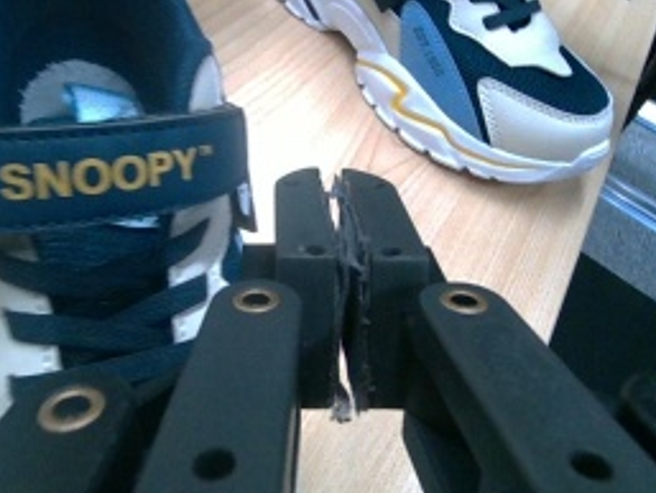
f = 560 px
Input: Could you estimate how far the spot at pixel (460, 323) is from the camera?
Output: Roughly 7 cm.
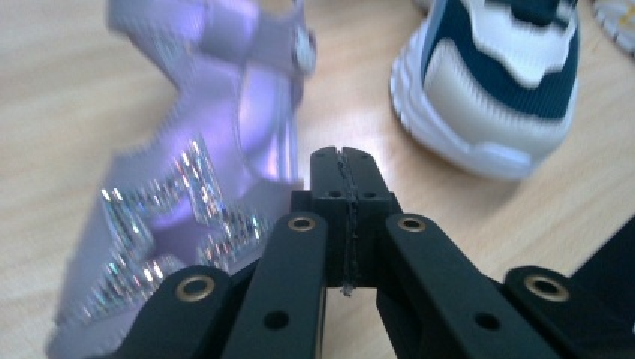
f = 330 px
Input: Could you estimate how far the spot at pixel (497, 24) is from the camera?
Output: Roughly 15 cm.
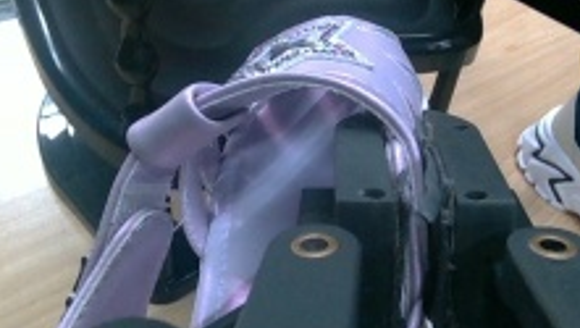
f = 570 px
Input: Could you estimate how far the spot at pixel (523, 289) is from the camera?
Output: Roughly 7 cm.
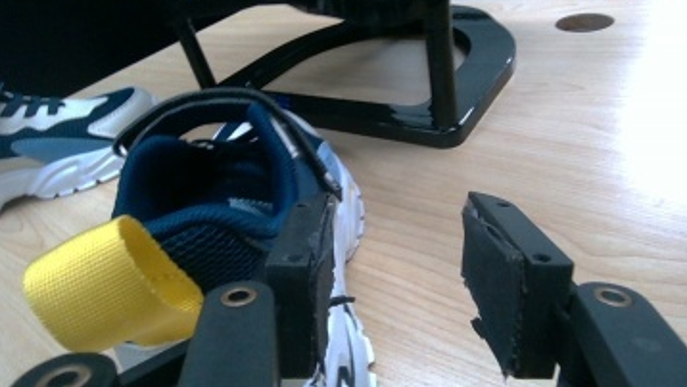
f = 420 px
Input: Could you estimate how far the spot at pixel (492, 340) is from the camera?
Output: Roughly 8 cm.
